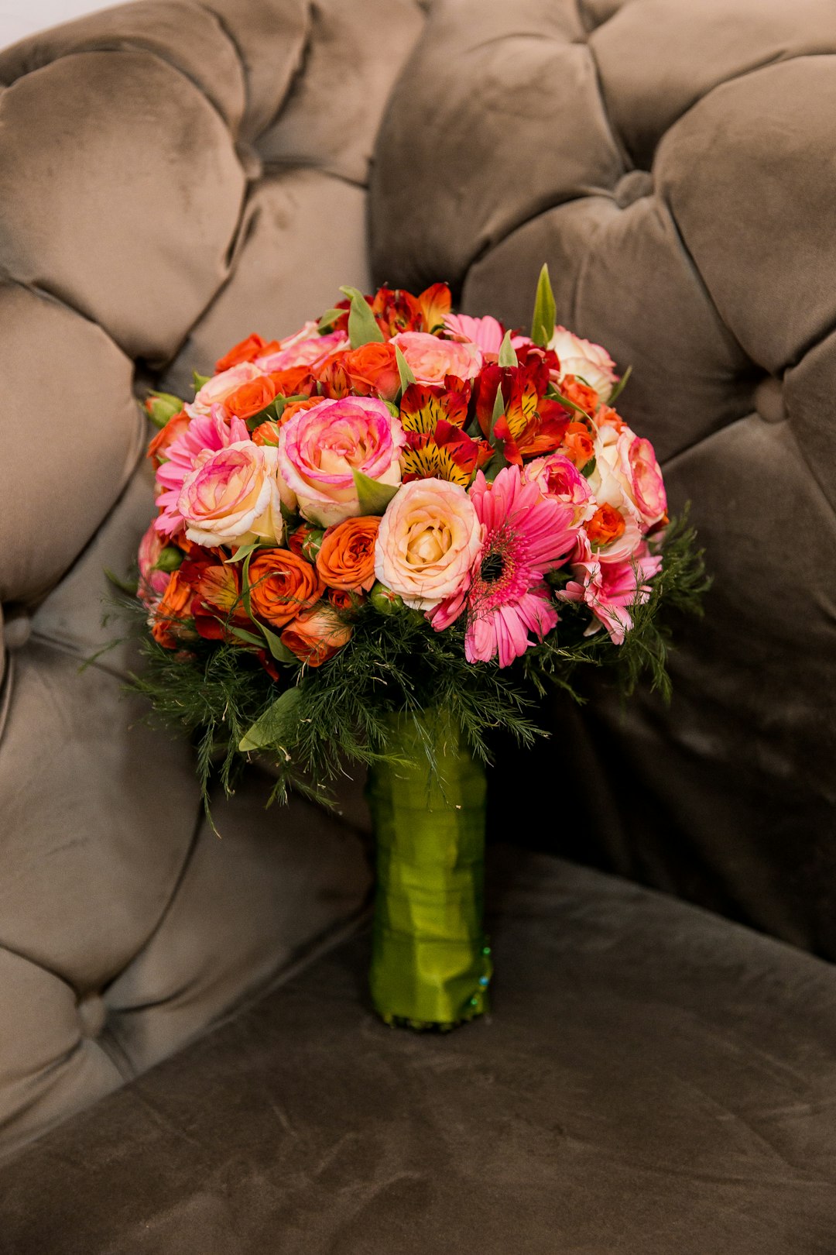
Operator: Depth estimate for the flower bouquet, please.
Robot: That's 605 millimeters.
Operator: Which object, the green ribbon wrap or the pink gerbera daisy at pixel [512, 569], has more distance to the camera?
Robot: The green ribbon wrap is deeper.
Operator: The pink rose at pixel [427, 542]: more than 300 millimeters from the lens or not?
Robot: yes
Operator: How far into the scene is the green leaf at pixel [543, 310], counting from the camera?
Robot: 707 millimeters or so.
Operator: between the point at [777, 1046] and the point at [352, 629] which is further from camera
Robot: The point at [777, 1046] is farther.
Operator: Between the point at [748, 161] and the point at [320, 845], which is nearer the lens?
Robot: The point at [748, 161], it seems.
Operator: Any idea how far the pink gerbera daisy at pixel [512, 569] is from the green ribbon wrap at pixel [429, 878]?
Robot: Roughly 177 millimeters.
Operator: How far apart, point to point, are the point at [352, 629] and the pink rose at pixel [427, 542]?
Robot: Around 53 millimeters.
